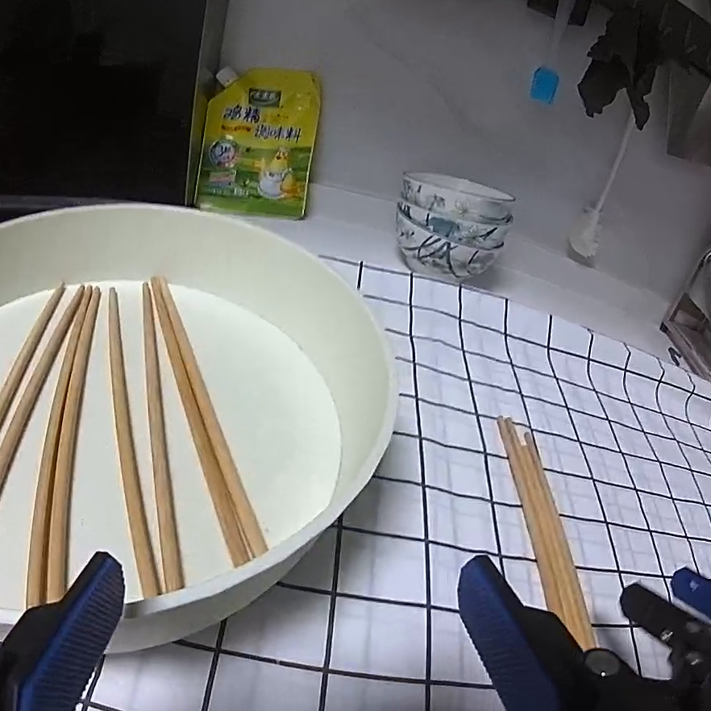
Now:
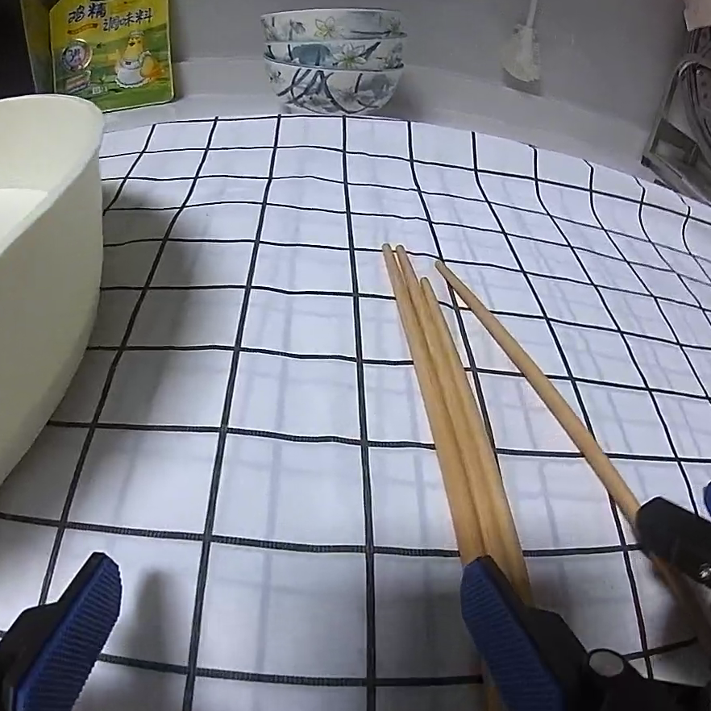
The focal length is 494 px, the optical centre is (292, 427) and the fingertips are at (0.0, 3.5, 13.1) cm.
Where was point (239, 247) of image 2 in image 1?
[404, 401]
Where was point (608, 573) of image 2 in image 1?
[619, 640]
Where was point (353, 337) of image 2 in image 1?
[488, 486]
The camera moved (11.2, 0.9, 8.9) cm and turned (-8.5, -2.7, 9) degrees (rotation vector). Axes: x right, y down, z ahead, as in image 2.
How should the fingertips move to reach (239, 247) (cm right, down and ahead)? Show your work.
In image 1: (404, 401)
Lens distortion: small
Without the rotation = (404, 401) rotated by (8.5, 2.7, -9) degrees = (420, 306)
Parallax in x = 420 - 239 = 181 px
Pixels from centre = 420 - 292 = 128 px
Depth = (focal length * move right - pixels from centre * move ahead) / parallax = (494 * 11.2 - 128 * 8.9) / 181 = (5532.8 - 1139.2) / 181 = 4393.6 / 181 = 24.3 cm
Right of the camera ~ -2.7 cm
Down from the camera ~ -9.3 cm
Offset = (right, down, depth) - fingertips = (-2.7, -9.3, 24.3) - (0.0, 3.5, 13.1) = (-2.7, -12.8, 11.2) cm
Would closing now pinch that exact spot? no
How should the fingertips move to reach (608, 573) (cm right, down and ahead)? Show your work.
In image 1: (619, 640)
Lens distortion: too large to triangulate
Estimated depth ~ 13.7 cm
Right of the camera ~ 10.7 cm
Down from the camera ~ 4.9 cm
Offset = (right, down, depth) - fingertips = (10.7, 4.9, 13.7) - (0.0, 3.5, 13.1) = (10.7, 1.4, 0.6) cm
Would closing now pinch that exact spot? no
